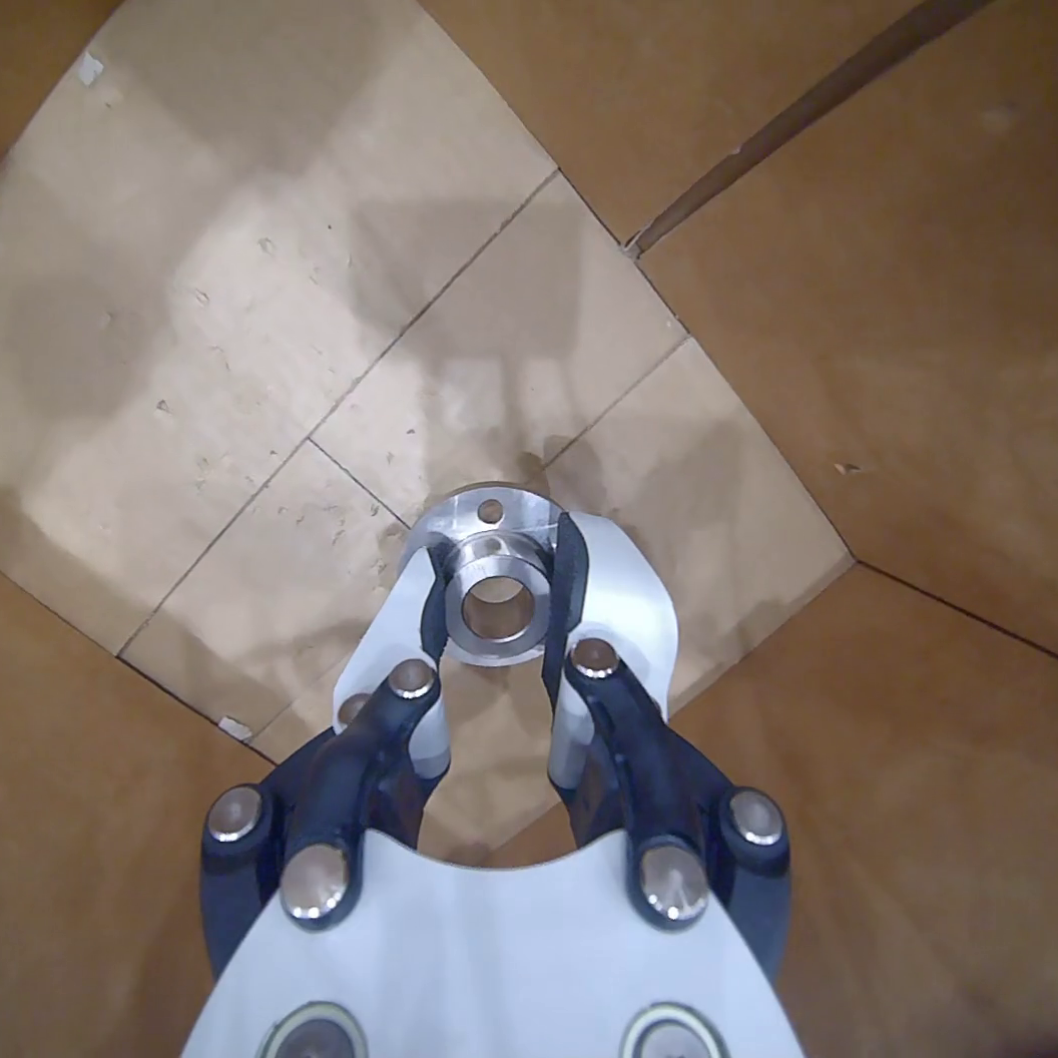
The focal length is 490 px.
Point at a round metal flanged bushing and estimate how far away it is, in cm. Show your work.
Position in the image: (493, 538)
Edges: (467, 663), (488, 484)
Size in the image = sqrt((488 - 467)^2 + (663 - 484)^2) = 180 px
Actual size ≈ 5.0 cm
Depth = focal length * actual size / size in the image = 490 * 5.0 / 180 = 13.6 cm
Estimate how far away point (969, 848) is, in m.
0.111
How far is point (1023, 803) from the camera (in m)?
0.108
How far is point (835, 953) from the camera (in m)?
0.117
